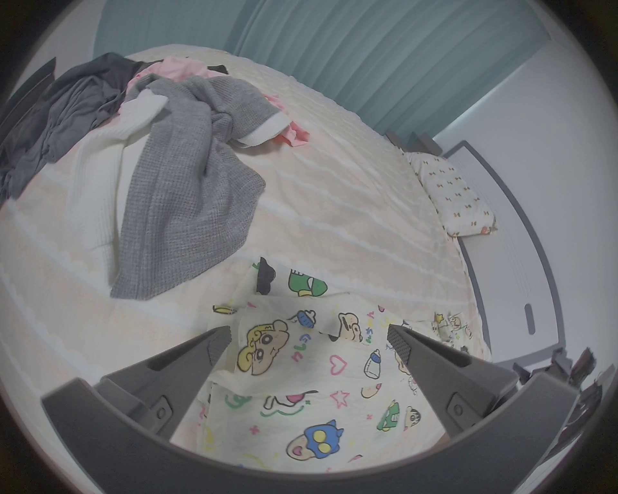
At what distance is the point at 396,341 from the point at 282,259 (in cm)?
13.5

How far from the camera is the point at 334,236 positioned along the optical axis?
242mm

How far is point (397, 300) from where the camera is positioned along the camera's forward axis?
0.257m

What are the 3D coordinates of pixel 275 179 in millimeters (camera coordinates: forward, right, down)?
(237, -49, -101)

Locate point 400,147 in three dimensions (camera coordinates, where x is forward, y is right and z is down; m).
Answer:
(1.077, 0.718, -0.779)

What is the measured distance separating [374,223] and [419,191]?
600 mm

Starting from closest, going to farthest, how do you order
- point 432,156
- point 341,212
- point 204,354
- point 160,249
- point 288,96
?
point 204,354 < point 160,249 < point 341,212 < point 288,96 < point 432,156

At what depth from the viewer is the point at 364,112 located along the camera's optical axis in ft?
3.441

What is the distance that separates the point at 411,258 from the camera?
350mm

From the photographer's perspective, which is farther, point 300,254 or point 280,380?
point 300,254

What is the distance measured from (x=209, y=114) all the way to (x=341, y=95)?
1299 mm

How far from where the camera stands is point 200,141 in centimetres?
12.9

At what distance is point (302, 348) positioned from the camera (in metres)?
0.134

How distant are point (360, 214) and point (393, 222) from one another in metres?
0.119

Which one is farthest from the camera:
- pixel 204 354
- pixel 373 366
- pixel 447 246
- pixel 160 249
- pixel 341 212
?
pixel 447 246

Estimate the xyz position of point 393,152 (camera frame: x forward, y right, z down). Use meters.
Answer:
(0.814, 0.490, -0.540)

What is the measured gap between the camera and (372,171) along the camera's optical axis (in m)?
0.459

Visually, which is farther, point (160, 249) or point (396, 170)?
point (396, 170)

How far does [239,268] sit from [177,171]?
4.17 inches

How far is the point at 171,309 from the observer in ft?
0.369

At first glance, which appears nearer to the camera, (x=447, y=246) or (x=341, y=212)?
(x=341, y=212)

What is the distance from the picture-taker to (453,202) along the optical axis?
2.270 feet

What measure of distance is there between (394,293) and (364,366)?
14.3 cm
